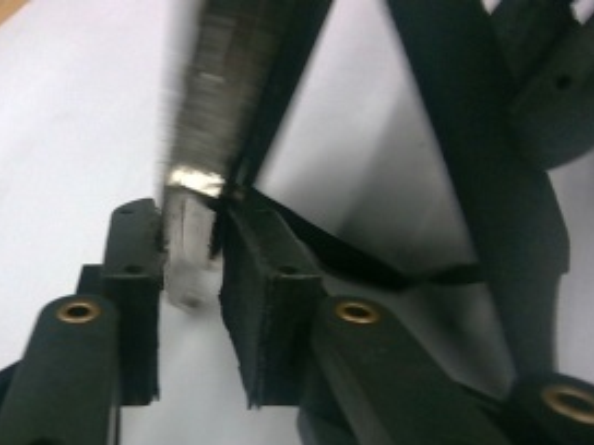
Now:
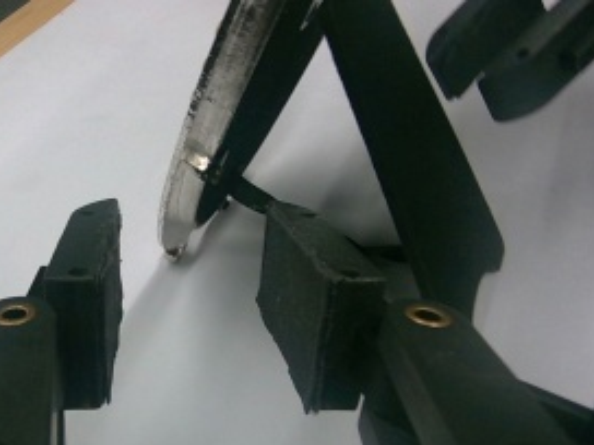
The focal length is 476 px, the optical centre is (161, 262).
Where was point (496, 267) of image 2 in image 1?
[566, 264]
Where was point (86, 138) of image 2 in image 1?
[62, 134]
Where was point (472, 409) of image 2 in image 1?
on the gripper
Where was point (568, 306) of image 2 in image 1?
out of view
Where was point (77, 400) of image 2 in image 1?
on the gripper
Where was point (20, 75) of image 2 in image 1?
out of view
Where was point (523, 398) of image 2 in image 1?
on the gripper
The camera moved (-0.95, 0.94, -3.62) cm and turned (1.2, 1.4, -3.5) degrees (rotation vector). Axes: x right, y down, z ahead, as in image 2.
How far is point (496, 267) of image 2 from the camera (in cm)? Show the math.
Same point in image 1: (566, 264)
Lens distortion: small
Corrected for the turn = (566, 264) rotated by (-1.2, -1.4, 3.5) degrees = (546, 298)
Parallax in x = 546 − 496 = 50 px
Pixels from centre = 546 − 161 = 385 px
Depth = (focal length × move right − pixels from centre × move ahead) ÷ parallax = (476 × (-0.95) − 385 × (-3.62)) ÷ 50 = (-452.2 − (-1393.7)) ÷ 50 = 941.5 ÷ 50 = 18.8 cm
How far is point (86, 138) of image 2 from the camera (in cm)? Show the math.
Same point in image 1: (62, 134)
Lens distortion: small
Corrected for the turn = (62, 134) rotated by (-1.2, -1.4, 3.5) degrees = (58, 138)
Parallax in x = 58 − 86 = -28 px
Pixels from centre = 58 − 161 = -103 px
Depth = (focal length × move right − pixels from centre × move ahead) ÷ parallax = (476 × (-0.95) − (-103) × (-3.62)) ÷ (-28) = (-452.2 − 372.86) ÷ (-28) = -825.06 ÷ (-28) = 29.5 cm
